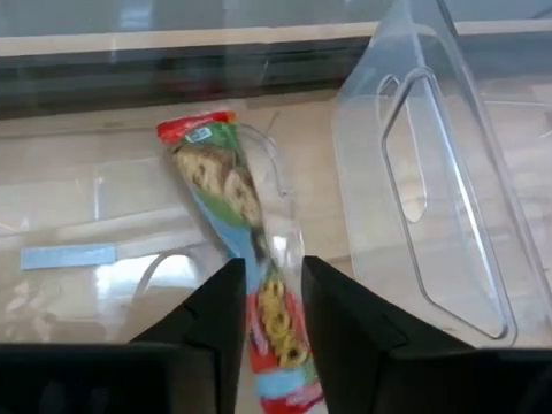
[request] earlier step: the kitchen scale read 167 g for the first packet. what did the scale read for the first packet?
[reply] 167 g
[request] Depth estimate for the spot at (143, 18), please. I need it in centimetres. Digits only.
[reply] 19.4
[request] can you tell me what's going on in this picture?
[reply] a dark gripper is positioned over a colorful snack-style wrapper, with a clear plastic container off to the right.
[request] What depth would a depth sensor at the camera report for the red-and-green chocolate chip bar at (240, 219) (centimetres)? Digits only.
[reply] 15.5
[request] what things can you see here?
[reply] a colorful long wrapper, a clear plastic container, a light blue strip and dark gripper fingers.
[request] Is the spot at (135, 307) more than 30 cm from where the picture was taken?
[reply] no
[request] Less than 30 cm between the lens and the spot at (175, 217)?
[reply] yes
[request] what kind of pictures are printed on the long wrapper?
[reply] cookie-like pieces and yellow rings
